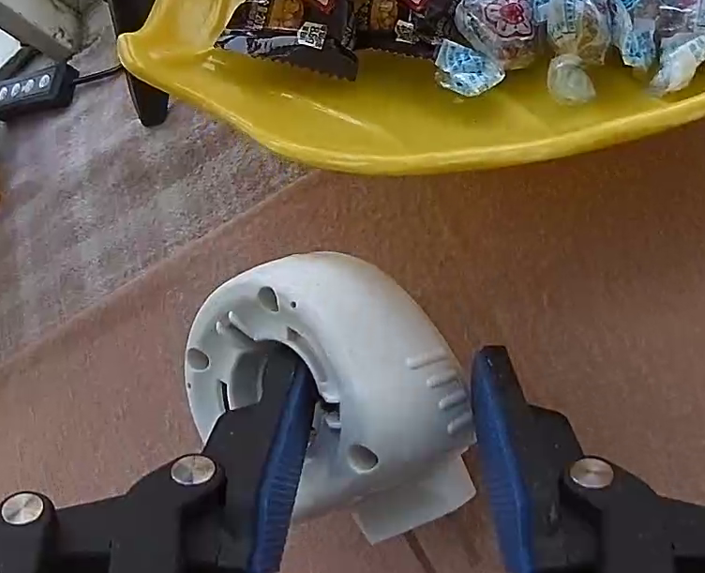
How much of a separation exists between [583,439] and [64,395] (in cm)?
19.6

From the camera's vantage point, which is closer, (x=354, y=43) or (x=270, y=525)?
(x=270, y=525)

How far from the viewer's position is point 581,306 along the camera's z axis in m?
0.146

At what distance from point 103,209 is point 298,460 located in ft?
0.571

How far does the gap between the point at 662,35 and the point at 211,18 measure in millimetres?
134

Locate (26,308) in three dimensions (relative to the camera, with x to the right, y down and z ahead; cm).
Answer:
(-15.3, 1.4, 24.2)

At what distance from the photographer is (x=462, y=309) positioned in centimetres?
16.0

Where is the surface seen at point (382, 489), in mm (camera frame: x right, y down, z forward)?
(6, 42, 115)

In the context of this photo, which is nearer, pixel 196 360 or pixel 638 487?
pixel 638 487

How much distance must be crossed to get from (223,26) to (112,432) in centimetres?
15.1

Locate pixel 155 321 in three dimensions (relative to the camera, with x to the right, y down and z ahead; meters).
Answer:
(-0.072, 0.014, 0.205)

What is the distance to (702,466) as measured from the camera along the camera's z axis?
0.410ft

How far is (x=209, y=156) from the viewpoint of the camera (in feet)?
0.692

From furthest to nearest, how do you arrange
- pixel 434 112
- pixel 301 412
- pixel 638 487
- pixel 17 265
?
1. pixel 17 265
2. pixel 434 112
3. pixel 301 412
4. pixel 638 487

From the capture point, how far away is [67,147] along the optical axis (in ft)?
0.828

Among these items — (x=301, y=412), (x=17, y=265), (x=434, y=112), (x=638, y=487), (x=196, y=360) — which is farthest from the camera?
(x=17, y=265)

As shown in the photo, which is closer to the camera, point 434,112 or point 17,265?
point 434,112

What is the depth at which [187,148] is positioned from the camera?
0.709ft

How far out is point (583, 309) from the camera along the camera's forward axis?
146mm

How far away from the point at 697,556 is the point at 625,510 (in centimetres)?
1.3

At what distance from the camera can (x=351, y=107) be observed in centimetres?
16.1

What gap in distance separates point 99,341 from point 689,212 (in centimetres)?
21.1

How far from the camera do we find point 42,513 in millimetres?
71
